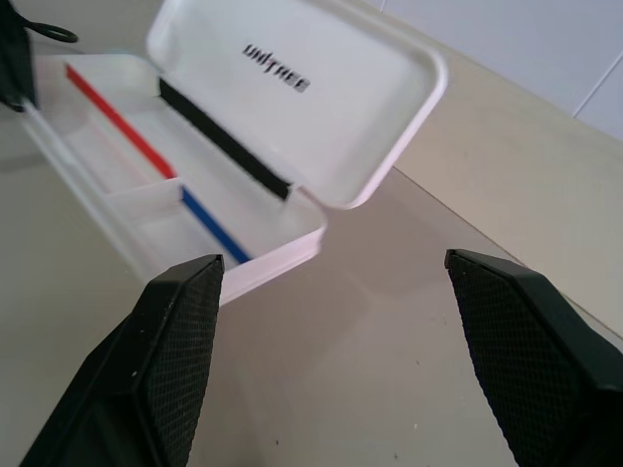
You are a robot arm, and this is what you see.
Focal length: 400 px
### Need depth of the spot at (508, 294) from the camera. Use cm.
roughly 7.4 cm

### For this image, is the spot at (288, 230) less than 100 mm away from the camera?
no

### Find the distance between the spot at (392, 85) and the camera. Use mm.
roughly 203 mm

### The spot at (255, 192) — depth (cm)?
roughly 23.7 cm

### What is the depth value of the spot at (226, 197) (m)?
roughly 0.238 m

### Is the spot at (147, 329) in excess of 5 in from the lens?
no

